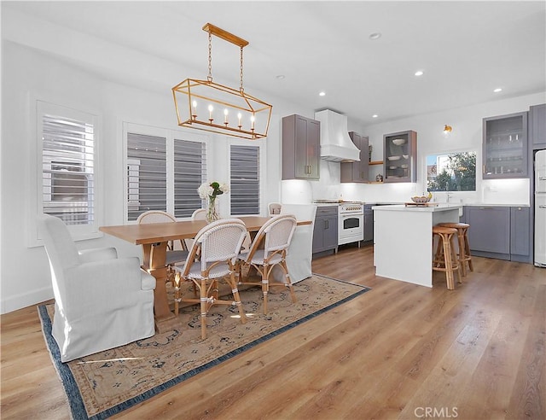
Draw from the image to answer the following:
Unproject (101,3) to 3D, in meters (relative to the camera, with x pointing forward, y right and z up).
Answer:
(2.63, -1.56, 1.87)

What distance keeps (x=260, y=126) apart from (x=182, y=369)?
412cm

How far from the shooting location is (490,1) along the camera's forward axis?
8.66 feet

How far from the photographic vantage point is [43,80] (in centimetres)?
300

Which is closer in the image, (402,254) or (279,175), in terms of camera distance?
(402,254)

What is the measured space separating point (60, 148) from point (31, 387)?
2413mm

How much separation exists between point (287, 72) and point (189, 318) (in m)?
3.44

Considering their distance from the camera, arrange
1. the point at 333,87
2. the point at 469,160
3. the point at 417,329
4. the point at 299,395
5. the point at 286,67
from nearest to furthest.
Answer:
the point at 299,395
the point at 417,329
the point at 286,67
the point at 333,87
the point at 469,160

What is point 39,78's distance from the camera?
2963mm

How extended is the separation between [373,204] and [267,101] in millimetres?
3293

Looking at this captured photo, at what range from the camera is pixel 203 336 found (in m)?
2.17

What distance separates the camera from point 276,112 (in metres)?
5.22

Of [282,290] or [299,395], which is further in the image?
[282,290]

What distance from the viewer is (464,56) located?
366 cm

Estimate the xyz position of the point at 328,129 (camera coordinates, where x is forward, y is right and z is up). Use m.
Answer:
(5.69, 1.08, 1.58)

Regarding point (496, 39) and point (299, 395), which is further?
point (496, 39)

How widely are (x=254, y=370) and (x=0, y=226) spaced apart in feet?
8.97

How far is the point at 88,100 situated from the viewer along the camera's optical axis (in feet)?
11.1

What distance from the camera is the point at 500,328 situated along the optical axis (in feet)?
7.63

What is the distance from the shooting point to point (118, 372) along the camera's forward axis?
1768 millimetres

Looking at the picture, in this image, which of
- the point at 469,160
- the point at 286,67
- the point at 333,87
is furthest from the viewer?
the point at 469,160

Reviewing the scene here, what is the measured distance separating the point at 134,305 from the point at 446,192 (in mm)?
6023

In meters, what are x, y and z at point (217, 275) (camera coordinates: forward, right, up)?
(2.29, -0.44, -0.52)
